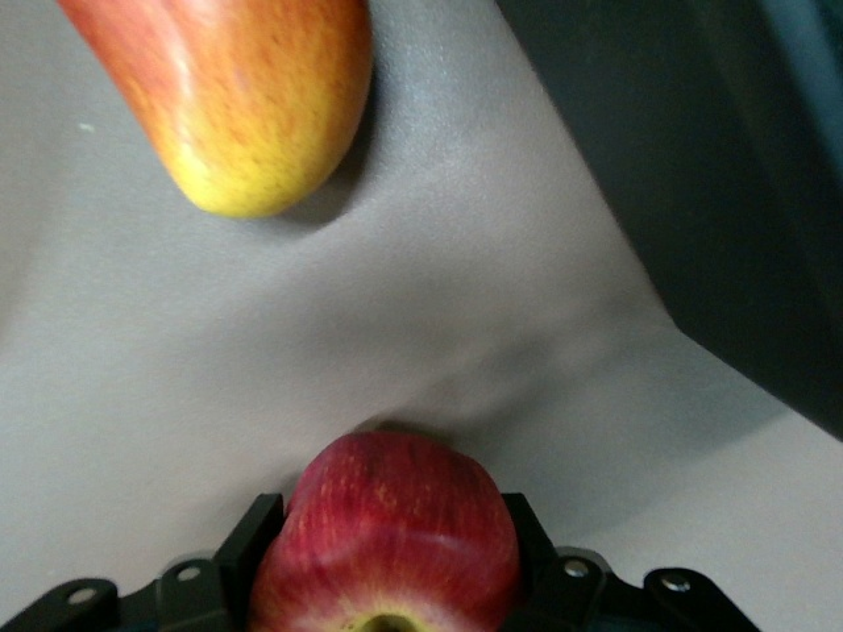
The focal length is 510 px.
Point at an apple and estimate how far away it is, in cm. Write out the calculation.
Pixel: (397, 540)
Edges: (281, 531), (514, 531)
Apparent size = 514 − 281 = 233 px
Physical size ≈ 5.5 cm
Depth = focal length × physical size / apparent size = 510 × 5.5 / 233 = 12.0 cm
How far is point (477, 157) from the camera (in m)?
0.151
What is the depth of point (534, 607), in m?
0.092
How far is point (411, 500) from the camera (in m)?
0.117
